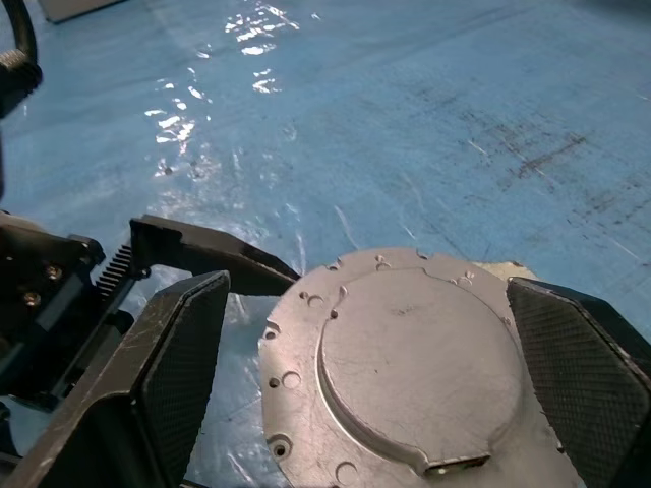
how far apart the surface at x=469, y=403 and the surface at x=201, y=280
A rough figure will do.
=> 7 cm.
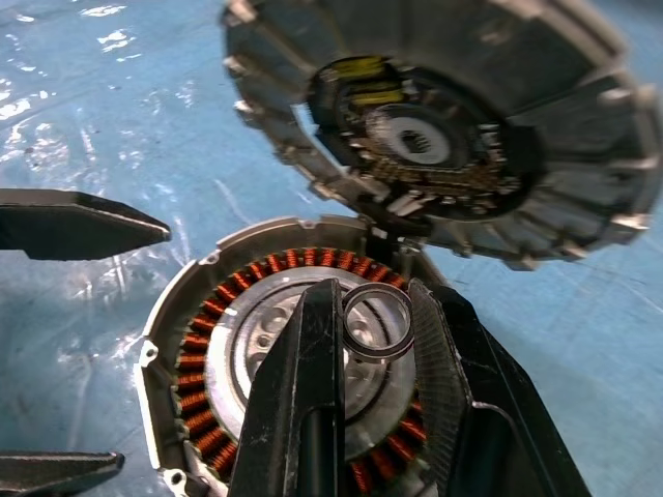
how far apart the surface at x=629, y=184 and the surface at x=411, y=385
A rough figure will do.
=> 7 cm.
